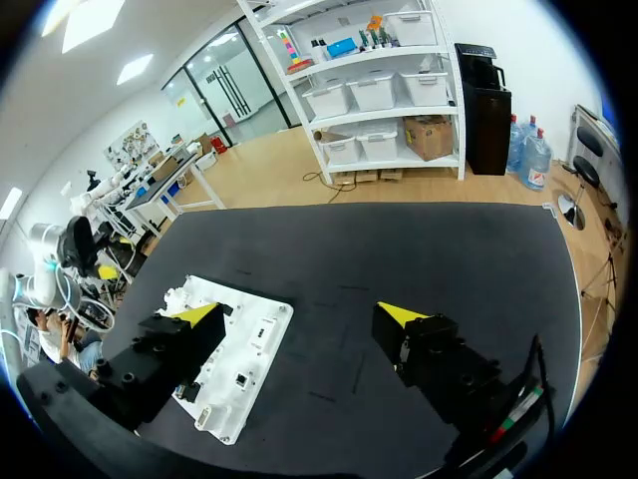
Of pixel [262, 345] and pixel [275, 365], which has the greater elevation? pixel [262, 345]
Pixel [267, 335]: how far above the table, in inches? 1.1 inches
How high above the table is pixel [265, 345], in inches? 1.0 inches
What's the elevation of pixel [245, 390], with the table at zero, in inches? 0.7 inches
